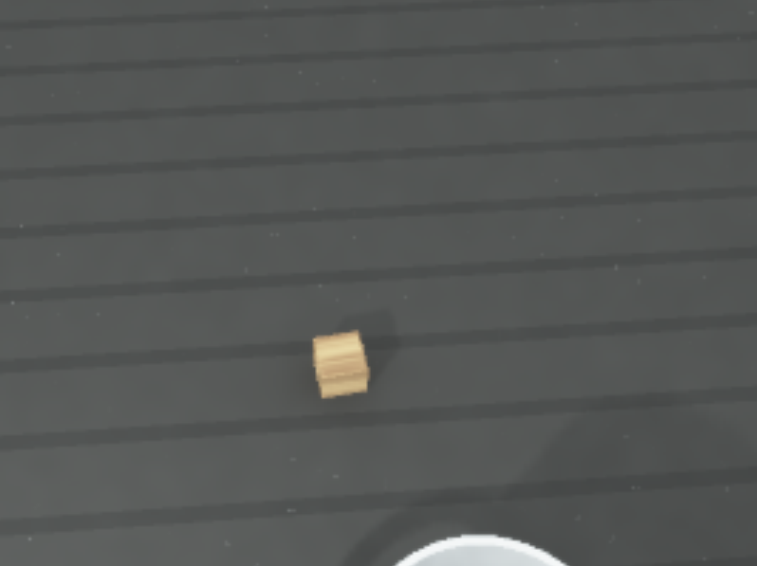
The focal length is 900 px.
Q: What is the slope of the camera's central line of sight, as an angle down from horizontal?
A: 55 degrees
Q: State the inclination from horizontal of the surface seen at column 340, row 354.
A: 0 degrees
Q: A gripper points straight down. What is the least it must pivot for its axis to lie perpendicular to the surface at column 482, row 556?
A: 88 degrees
